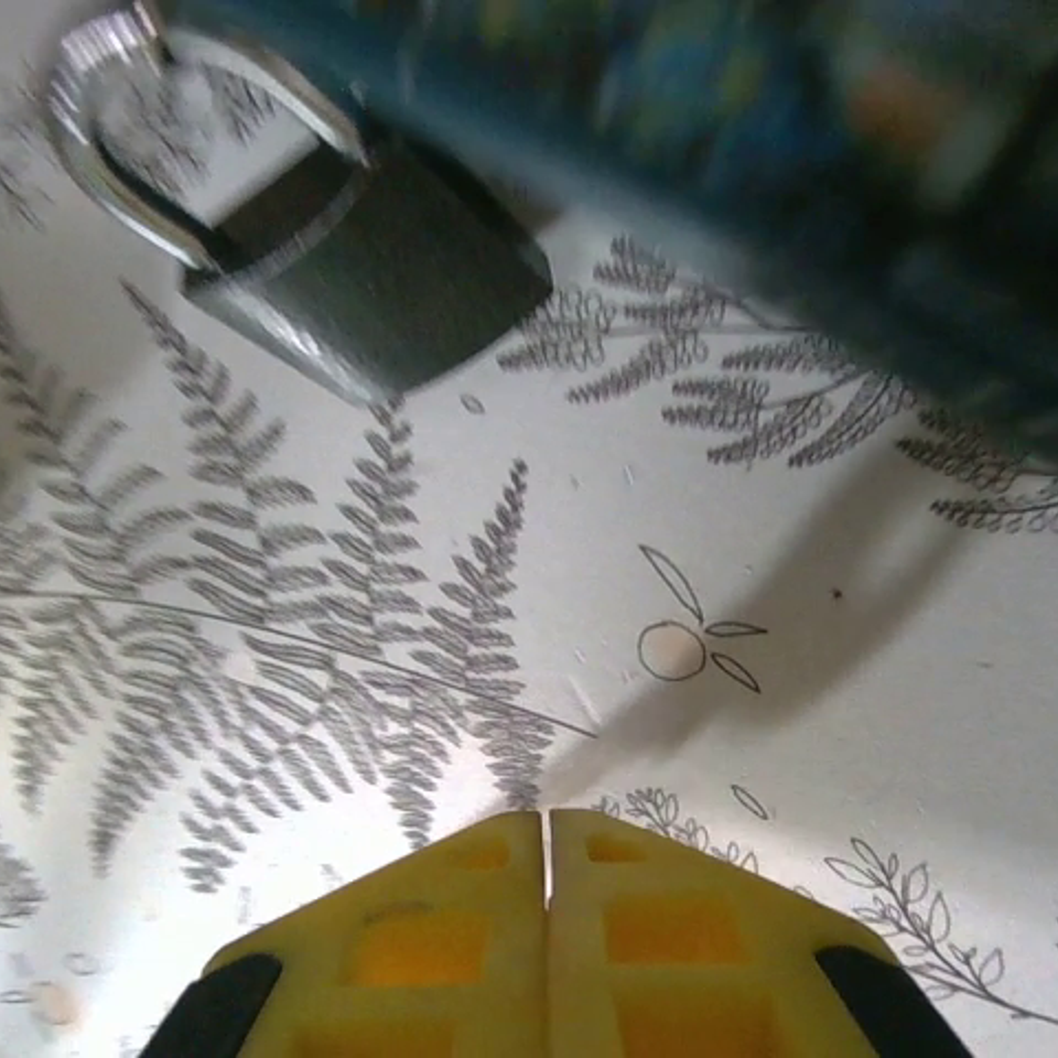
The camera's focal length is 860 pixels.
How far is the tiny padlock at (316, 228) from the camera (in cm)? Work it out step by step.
Real span ≈ 4.9 cm
Edges: (54, 64), (494, 340)
Span in the image = √((494 - 54)² + (340 - 64)²) = 519 px
Depth = focal length × real span / span in the image = 860 × 4.9 / 519 = 8.1 cm
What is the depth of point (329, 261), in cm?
8.7
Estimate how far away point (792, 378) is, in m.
0.099
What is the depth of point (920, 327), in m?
0.092
